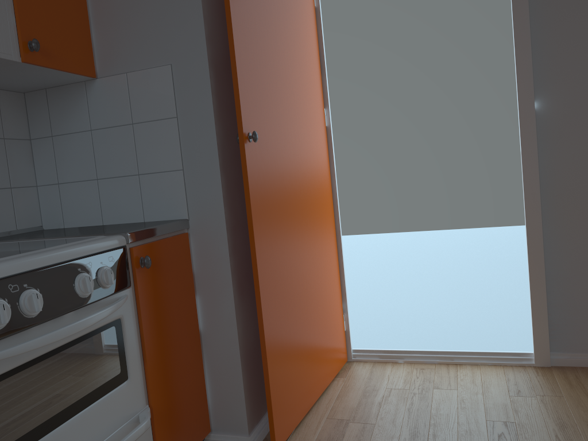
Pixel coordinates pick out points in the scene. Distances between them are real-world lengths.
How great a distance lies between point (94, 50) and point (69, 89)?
180 millimetres

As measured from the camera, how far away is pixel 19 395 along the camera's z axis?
111cm

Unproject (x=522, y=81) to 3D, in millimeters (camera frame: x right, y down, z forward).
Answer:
(1068, -585, 2228)

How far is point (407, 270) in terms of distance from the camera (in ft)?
32.4

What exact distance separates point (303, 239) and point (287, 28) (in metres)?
0.89

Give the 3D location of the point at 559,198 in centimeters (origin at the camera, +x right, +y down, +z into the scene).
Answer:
(125, -7, 226)

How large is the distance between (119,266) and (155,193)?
479mm

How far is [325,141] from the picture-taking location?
2493 millimetres

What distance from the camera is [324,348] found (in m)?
2.31

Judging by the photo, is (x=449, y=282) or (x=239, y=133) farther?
(x=449, y=282)

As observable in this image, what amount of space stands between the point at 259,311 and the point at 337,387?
786 mm

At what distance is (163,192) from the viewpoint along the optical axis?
1.85 metres

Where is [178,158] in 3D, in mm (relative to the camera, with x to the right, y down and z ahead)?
(-357, -202, 1818)

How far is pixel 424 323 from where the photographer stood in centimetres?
655

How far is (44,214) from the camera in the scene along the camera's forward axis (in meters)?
2.05

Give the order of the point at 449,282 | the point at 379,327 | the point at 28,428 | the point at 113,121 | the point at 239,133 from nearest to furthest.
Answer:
the point at 28,428 < the point at 239,133 < the point at 113,121 < the point at 379,327 < the point at 449,282

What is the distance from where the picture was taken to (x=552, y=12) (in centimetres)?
219

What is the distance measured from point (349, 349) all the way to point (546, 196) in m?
1.19

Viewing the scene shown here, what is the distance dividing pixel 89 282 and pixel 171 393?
0.57 metres

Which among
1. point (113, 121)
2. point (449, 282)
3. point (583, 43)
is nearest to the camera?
point (113, 121)

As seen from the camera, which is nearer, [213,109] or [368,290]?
[213,109]

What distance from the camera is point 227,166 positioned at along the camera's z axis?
184cm

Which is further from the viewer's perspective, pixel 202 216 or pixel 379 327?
pixel 379 327
